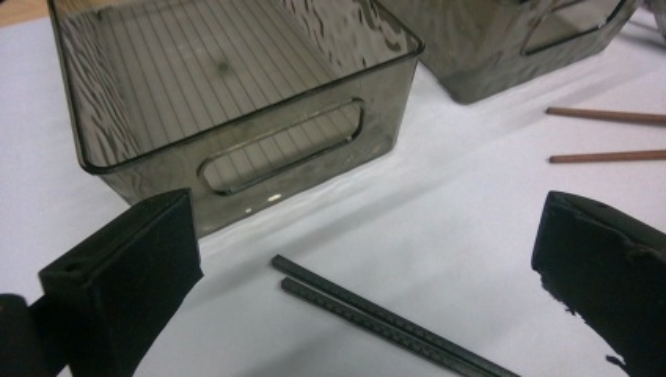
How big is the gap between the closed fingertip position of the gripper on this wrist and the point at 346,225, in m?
0.084

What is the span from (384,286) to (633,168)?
184mm

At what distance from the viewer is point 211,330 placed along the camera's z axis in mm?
167

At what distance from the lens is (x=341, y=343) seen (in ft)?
0.541

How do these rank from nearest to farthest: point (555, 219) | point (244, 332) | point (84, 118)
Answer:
point (555, 219) → point (84, 118) → point (244, 332)

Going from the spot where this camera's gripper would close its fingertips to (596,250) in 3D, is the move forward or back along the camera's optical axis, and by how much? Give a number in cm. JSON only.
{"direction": "back", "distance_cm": 4.3}

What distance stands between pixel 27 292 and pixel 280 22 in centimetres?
25.5

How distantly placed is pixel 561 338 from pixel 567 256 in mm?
121

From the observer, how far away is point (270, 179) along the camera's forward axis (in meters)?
0.180

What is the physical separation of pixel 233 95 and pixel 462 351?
21.7 cm

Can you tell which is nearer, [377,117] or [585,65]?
[377,117]

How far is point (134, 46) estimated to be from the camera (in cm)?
27.7

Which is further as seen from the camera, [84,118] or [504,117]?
[504,117]

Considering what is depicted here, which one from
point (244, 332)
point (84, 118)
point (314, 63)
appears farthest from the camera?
point (314, 63)

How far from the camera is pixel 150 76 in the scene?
10.18 inches

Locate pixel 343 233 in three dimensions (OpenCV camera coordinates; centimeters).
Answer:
(0.6, 2.5, 19.4)

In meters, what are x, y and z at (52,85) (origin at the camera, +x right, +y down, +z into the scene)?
(-0.212, -0.078, 0.255)

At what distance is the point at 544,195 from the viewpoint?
208 millimetres

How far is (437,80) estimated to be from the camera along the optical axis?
259 millimetres

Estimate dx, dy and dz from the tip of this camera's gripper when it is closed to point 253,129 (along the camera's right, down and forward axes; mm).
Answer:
(-43, -32, 29)

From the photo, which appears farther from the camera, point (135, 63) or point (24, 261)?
point (135, 63)

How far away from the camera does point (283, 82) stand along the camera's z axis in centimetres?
25.4

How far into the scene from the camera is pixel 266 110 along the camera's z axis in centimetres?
13.8

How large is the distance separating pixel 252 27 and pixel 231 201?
18.4 centimetres

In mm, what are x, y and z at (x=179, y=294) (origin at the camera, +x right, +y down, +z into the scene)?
(-36, 25, 81)

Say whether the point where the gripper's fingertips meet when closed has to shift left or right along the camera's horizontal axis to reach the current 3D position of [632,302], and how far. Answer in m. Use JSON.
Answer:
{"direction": "right", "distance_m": 0.047}

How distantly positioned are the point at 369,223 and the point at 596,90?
209 mm
